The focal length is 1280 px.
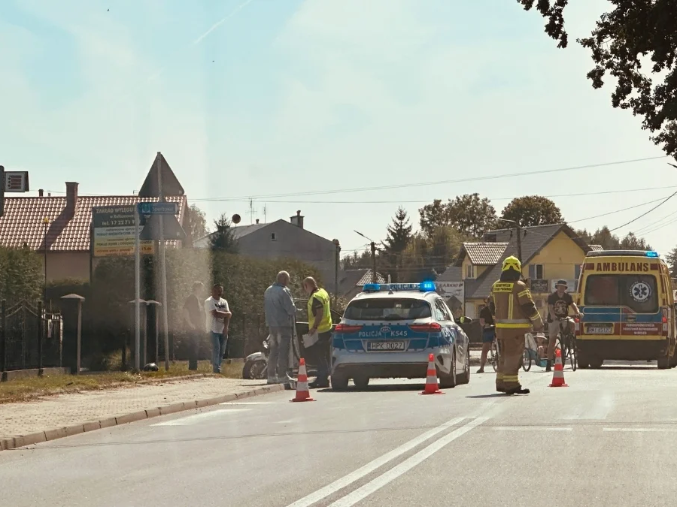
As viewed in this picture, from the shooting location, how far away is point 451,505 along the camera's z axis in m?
7.83

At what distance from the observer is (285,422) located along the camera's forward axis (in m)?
14.2

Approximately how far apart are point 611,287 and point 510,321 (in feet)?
39.4

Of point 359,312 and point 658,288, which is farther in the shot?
point 658,288

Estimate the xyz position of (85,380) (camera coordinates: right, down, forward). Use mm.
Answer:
(-4259, 2140, 21567)

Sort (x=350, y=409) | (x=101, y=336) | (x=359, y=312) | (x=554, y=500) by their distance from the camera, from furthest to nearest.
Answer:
1. (x=101, y=336)
2. (x=359, y=312)
3. (x=350, y=409)
4. (x=554, y=500)

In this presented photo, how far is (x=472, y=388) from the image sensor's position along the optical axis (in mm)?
19758

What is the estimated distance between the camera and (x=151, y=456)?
11.1 metres

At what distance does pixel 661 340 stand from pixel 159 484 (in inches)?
834

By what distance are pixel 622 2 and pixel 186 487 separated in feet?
95.7

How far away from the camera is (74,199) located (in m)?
70.2

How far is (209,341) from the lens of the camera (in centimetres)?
3232

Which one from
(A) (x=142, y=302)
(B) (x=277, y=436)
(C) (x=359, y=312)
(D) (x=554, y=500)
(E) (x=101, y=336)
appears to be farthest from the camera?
(E) (x=101, y=336)

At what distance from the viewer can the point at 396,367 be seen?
19.4 meters

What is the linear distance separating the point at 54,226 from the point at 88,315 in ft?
116

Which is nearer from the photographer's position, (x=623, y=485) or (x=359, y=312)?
(x=623, y=485)

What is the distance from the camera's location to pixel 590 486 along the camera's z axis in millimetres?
8582

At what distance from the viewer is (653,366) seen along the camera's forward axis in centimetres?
3278

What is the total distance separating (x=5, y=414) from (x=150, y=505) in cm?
752

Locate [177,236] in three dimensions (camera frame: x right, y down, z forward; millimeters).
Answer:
(-3060, -314, 24288)

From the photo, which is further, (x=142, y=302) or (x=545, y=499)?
(x=142, y=302)

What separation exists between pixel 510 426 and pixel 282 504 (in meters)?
5.20

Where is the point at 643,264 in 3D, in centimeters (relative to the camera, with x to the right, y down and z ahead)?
(691, 24, 2889)
